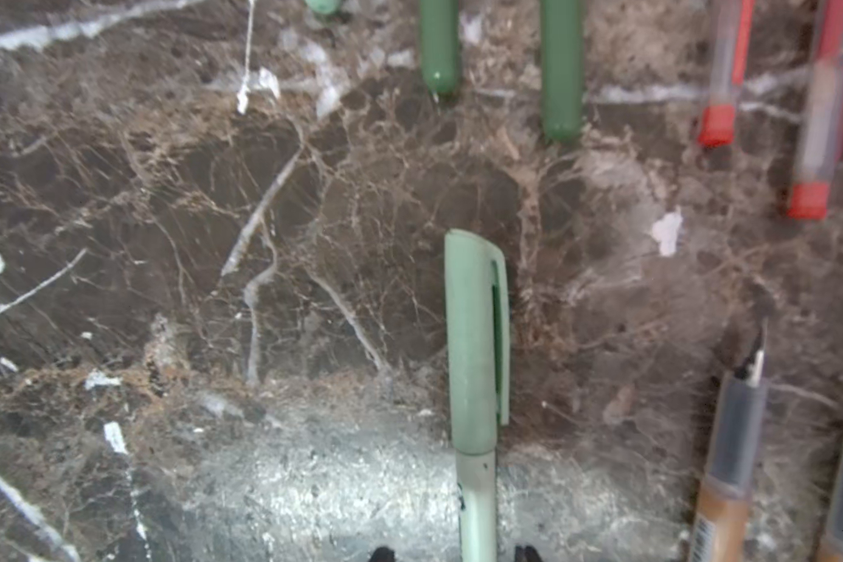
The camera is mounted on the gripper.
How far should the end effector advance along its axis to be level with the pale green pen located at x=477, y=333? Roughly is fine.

0.03 meters.

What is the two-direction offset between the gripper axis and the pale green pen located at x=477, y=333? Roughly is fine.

Right by 0.01 meters, up by 0.03 meters.

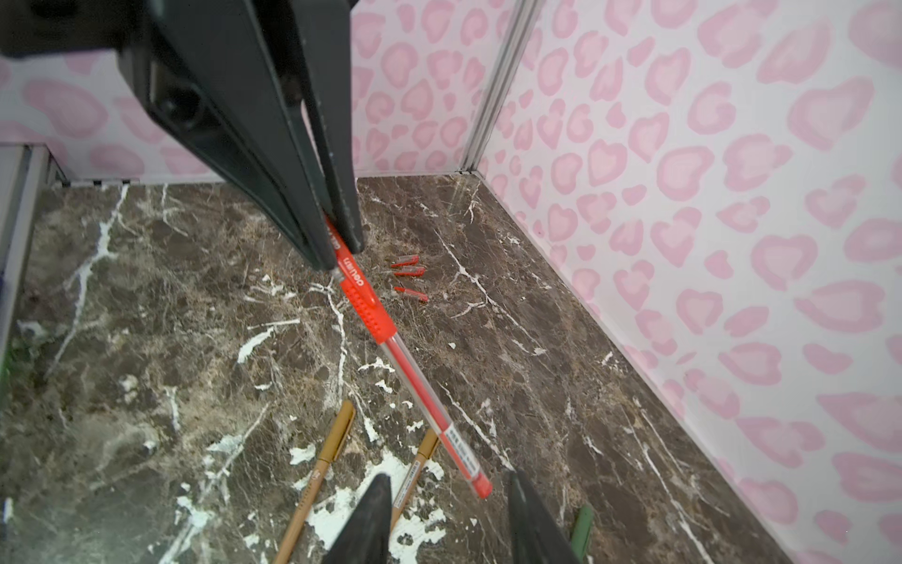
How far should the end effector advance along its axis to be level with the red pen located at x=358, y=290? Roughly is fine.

0.05 meters.

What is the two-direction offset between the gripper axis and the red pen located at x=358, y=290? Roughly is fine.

Left by 0.03 meters, up by 0.03 meters.

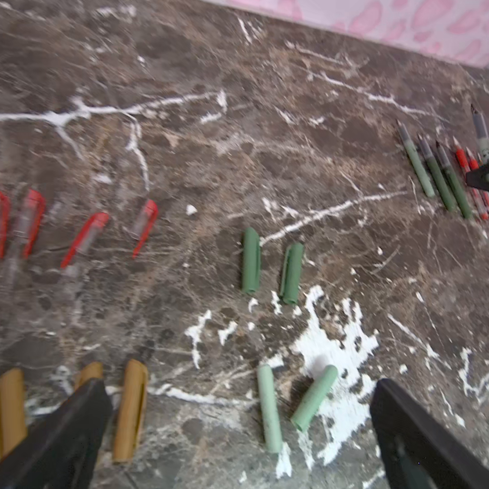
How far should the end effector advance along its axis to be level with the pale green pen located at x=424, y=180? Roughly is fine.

0.35 meters.

